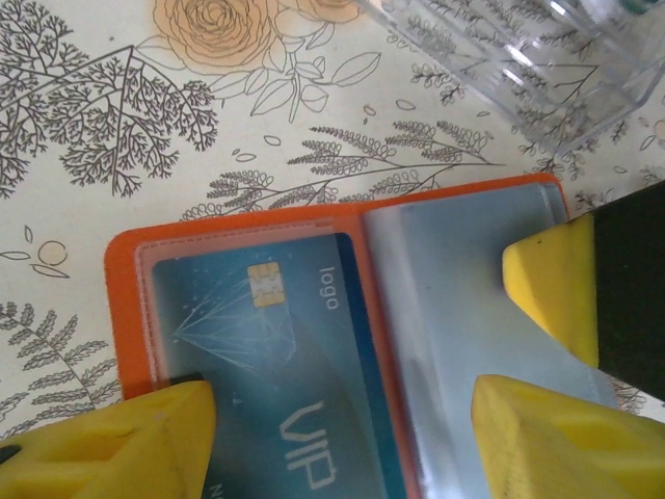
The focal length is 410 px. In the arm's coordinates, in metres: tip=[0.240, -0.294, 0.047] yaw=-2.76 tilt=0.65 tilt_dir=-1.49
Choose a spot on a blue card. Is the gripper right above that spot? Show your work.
Blue card: at (266, 321)
Going straight down, the gripper lands at: (331, 387)
Offset right in the picture: about -0.018 m
Offset up in the picture: about 0.018 m
Picture right, in the arm's axes = (cos(yaw), sin(yaw)) = (cos(-2.76), sin(-2.76)) = (-0.928, -0.372)
Picture up, in the arm's axes = (-sin(yaw), cos(yaw)) = (0.372, -0.928)
Move = offset right * picture right + offset up * picture up = -0.018 * (-0.928, -0.372) + 0.018 * (0.372, -0.928) = (0.023, -0.010) m
Goal = tip + move = (0.240, -0.294) + (0.023, -0.010) = (0.263, -0.304) m
Distance to move = sqrt(0.023^2 + (-0.010)^2) = 0.025 m
Lined up (within 0.02 m)? 0.025 >= 0.02, so no
